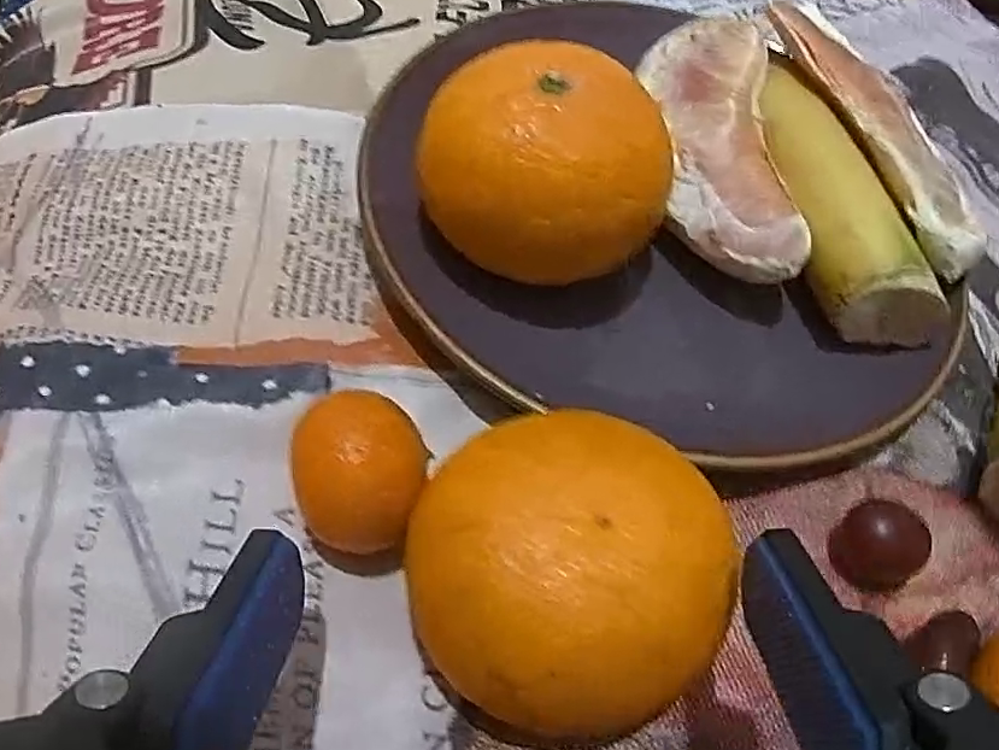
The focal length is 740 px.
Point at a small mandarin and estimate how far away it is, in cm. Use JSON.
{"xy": [358, 472], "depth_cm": 13.6}
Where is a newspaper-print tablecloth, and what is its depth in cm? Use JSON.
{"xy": [43, 321], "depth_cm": 16.6}
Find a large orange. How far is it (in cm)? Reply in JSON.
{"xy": [573, 568], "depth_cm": 11.5}
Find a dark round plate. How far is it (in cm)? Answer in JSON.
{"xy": [645, 379], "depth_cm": 18.7}
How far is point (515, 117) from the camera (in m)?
0.17
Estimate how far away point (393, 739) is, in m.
0.13
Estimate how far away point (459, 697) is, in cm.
13.5
